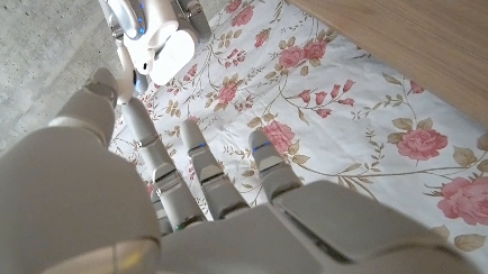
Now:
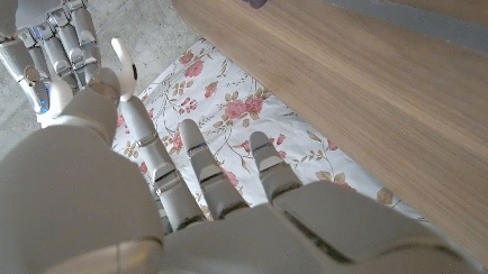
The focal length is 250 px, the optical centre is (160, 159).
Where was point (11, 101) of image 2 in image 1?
[55, 64]
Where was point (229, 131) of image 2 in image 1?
[284, 82]
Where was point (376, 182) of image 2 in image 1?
[477, 126]
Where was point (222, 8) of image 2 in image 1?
out of view
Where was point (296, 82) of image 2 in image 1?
[377, 11]
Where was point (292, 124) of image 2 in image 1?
[364, 67]
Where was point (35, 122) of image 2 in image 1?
[78, 85]
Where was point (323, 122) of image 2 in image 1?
[409, 59]
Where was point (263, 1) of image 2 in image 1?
out of view
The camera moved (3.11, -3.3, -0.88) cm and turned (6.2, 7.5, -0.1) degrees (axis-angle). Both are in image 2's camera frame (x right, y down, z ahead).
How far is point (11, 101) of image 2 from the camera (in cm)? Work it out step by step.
In image 1: (55, 64)
Lens distortion: small, but non-square pixels can throw off triangulation
Estimated depth: about 86.9 cm
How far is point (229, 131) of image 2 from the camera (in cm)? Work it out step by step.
In image 1: (284, 82)
Lens distortion: small, but non-square pixels can throw off triangulation
Estimated depth: about 59.9 cm
